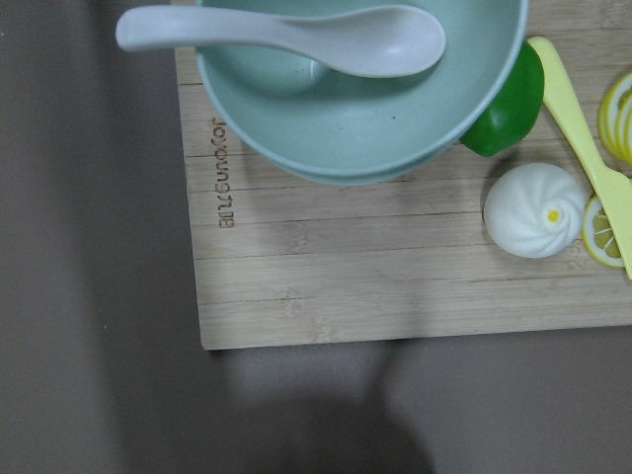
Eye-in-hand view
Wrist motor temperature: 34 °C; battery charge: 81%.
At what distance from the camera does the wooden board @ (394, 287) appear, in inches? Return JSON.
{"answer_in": 12.2}

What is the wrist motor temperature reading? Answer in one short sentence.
The wrist motor temperature is 34 °C.

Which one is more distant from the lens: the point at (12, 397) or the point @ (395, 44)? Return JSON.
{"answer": "point at (12, 397)"}

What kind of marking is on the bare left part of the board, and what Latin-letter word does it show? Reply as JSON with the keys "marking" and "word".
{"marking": "dark printed or engraved lettering", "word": "Joyoung"}

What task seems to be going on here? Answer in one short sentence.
It looks like a tabletop task of handling or arranging kitchenware and food-like items, though the exact goal isn't clear.

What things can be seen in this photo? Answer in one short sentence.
There is a pale blue-green bowl, a white spoon, a wooden board, a green object, a white bun-shaped item, a yellow-green knife-like utensil and yellow lemon slices.

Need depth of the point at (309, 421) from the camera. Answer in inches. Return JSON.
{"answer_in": 13.0}

